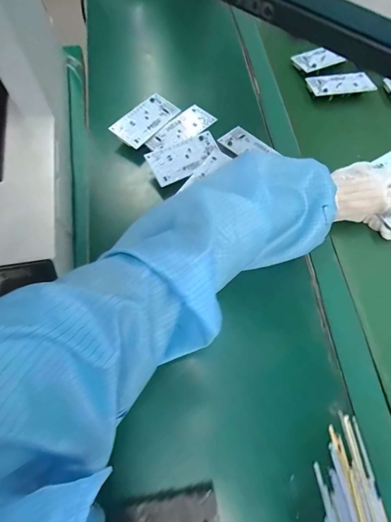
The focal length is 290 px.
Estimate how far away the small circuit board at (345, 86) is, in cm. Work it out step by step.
Edge pixels: (307, 88), (372, 81)
Physical span ~ 11.9 cm
Span in the image = sqrt((372 - 307)**2 + (88 - 81)**2) = 65 px
Distance = focal length * physical span / span in the image = 290 * 11.9 / 65 = 53.1 cm
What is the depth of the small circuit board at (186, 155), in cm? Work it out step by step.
Edge pixels: (152, 172), (217, 144)
Physical span ~ 10.9 cm
Span in the image = sqrt((217 - 152)**2 + (172 - 144)**2) = 71 px
Distance = focal length * physical span / span in the image = 290 * 10.9 / 71 = 44.5 cm
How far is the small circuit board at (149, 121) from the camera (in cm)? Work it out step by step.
Edge pixels: (121, 140), (168, 101)
Physical span ~ 10.0 cm
Span in the image = sqrt((168 - 121)**2 + (140 - 101)**2) = 61 px
Distance = focal length * physical span / span in the image = 290 * 10.0 / 61 = 47.5 cm
